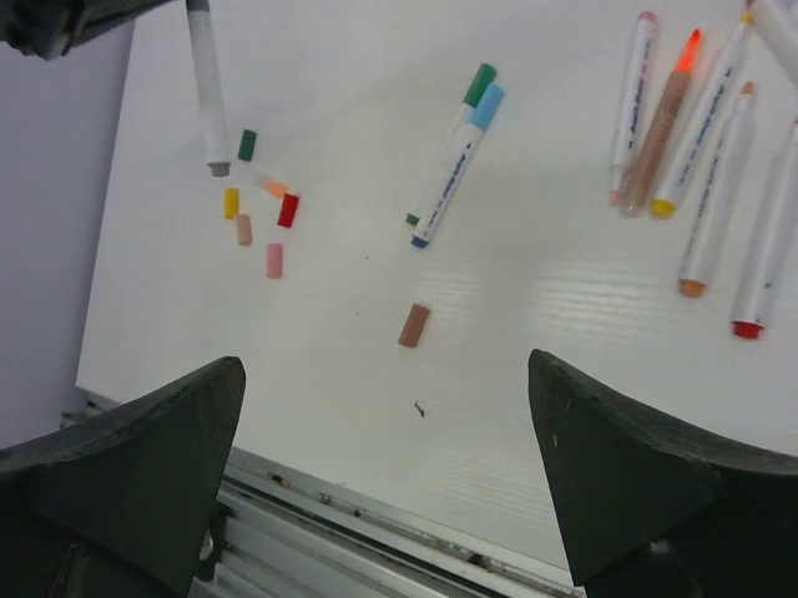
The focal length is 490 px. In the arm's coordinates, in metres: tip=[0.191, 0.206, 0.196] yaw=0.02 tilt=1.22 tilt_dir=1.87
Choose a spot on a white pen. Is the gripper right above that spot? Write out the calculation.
White pen: at (206, 65)
Where the gripper would land: (575, 392)
Offset right in the image: about -0.138 m
Offset up in the image: about 0.186 m
Image right, in the arm's axes = (cos(yaw), sin(yaw)) = (cos(0.02), sin(0.02)) = (1.000, 0.020)
Image up, in the arm's axes = (-sin(yaw), cos(yaw)) = (-0.020, 1.000)
Move = offset right * image right + offset up * image up = -0.138 * (1.000, 0.020) + 0.186 * (-0.020, 1.000) = (-0.142, 0.183) m
Target = tip + move = (0.191, 0.206) + (-0.142, 0.183) = (0.049, 0.389) m
Length of the move = sqrt((-0.142)^2 + 0.183^2) = 0.232 m
Lined up (within 0.02 m)? 0.232 >= 0.02, so no
